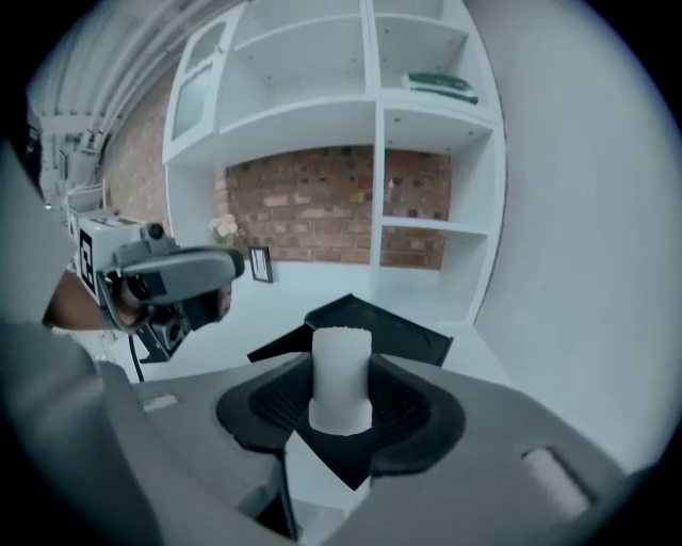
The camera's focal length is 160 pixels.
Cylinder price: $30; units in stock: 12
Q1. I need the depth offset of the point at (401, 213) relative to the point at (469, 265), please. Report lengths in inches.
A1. 9.0

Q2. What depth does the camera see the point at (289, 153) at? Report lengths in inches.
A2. 22.6

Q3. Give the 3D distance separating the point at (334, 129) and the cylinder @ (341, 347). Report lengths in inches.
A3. 20.9

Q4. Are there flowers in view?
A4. Yes, pale ones.

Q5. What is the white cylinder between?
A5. The black gripper fingers.

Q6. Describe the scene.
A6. A gripper holds a white cylinder above a white surface with a black tray-like object on it. Behind it is a white shelving unit with exposed brick at the back, and a small picture frame and pale flowers stand nearby. On the left, a hand holds another gripper-like device.

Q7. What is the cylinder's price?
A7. The cylinder's price is $30.

